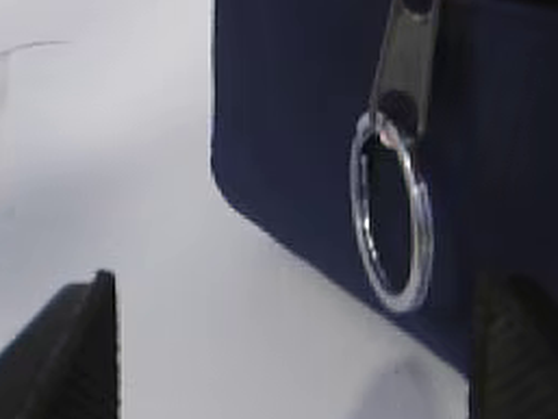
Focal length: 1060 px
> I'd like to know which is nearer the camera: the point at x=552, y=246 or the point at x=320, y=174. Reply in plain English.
Going with the point at x=552, y=246.
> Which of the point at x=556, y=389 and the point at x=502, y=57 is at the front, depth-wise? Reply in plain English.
That's the point at x=556, y=389.
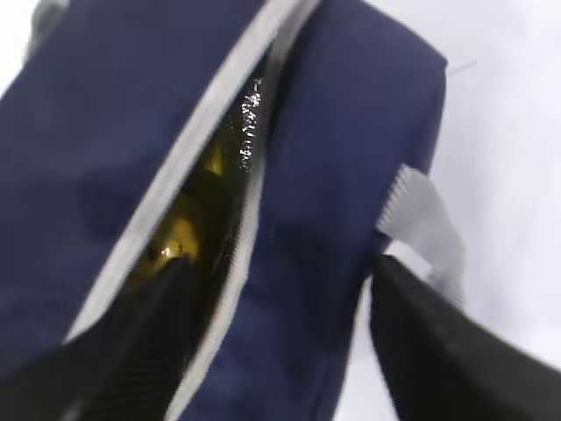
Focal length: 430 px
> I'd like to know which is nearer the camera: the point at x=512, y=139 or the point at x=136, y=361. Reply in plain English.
Going with the point at x=136, y=361.
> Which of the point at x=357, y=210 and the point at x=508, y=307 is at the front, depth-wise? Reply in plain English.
That's the point at x=357, y=210.
